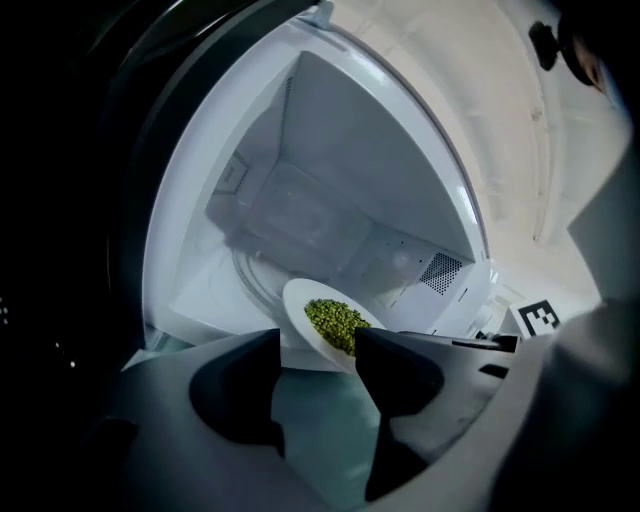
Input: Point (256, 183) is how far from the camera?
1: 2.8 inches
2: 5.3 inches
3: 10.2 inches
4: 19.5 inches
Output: 3
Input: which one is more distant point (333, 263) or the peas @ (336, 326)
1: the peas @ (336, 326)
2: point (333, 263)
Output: 2
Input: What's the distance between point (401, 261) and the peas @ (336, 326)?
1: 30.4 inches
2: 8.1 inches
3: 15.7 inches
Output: 2
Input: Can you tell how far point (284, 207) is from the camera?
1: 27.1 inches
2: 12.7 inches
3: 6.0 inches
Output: 2
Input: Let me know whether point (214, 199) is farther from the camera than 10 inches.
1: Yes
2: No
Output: 2
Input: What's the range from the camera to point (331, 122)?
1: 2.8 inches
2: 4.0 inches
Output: 2
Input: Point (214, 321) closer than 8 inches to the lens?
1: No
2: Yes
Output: 2
